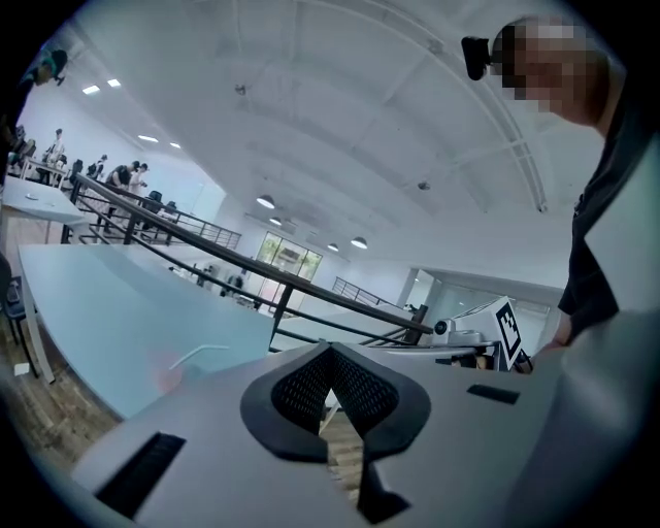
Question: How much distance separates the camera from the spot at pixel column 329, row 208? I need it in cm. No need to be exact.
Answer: 547

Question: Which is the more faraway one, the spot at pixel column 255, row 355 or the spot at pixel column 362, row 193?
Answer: spot at pixel column 362, row 193

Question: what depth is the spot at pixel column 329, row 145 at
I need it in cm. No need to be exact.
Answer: 302

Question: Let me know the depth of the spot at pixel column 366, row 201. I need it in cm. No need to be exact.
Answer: 435

